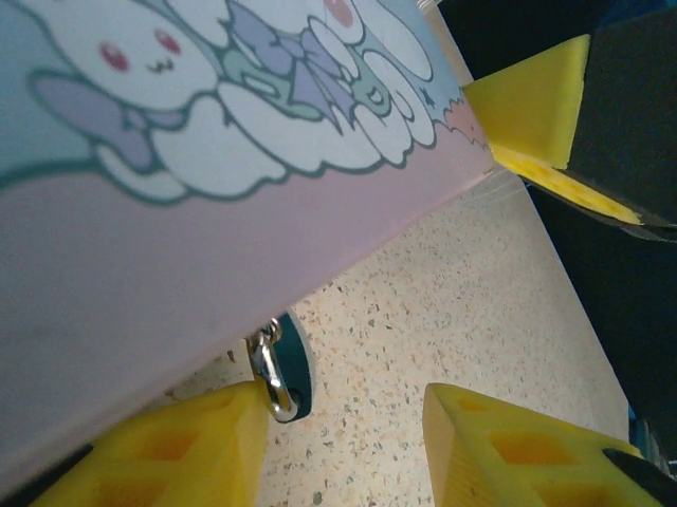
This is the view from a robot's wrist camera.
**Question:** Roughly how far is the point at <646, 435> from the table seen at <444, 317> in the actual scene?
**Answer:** 513 mm

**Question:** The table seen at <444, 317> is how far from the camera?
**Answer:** 225 mm

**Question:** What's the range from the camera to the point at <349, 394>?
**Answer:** 145 mm

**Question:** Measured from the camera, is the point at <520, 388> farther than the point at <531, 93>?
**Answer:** yep

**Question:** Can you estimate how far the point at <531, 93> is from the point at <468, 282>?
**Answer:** 172 mm

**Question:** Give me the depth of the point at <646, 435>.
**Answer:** 539 mm

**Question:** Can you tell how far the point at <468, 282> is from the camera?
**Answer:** 271 mm

